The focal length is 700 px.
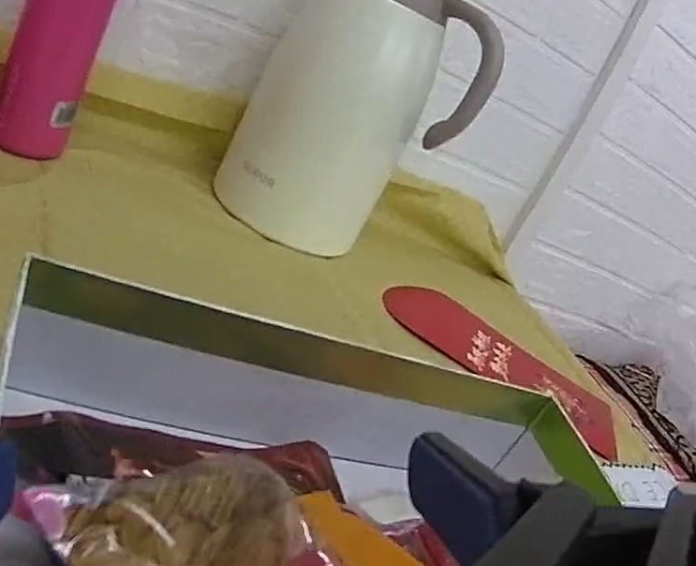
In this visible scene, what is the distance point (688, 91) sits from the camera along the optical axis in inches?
30.70

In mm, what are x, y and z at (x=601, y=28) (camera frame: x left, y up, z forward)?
(-283, 269, 687)

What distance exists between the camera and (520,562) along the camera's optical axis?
0.262 feet

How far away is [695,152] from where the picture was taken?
2.766 ft

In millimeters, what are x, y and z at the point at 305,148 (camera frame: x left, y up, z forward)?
(31, 101, 518)

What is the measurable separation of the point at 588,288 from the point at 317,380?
68.7 centimetres

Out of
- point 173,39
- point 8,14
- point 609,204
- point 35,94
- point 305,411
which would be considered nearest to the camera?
point 305,411

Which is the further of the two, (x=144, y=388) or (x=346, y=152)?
(x=346, y=152)

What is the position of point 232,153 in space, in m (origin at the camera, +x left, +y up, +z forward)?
(0.090, 0.103, 0.544)

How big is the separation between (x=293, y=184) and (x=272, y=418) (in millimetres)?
256

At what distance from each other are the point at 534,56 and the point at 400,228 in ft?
0.748

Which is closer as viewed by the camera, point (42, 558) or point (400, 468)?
point (42, 558)

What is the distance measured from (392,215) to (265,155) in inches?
7.70

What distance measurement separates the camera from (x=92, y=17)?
0.428 meters

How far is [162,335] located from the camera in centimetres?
27.2

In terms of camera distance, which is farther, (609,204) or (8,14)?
(609,204)

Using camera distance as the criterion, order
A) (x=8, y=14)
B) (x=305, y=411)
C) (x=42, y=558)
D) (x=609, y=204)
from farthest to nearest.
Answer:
1. (x=609, y=204)
2. (x=8, y=14)
3. (x=305, y=411)
4. (x=42, y=558)

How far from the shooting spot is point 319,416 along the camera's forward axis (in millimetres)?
320

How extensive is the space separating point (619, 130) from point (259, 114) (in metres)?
0.463

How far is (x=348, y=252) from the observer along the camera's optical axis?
0.599 metres

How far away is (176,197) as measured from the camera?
20.71 inches

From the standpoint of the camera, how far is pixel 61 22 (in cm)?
41.9

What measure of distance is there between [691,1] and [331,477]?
71.3 centimetres
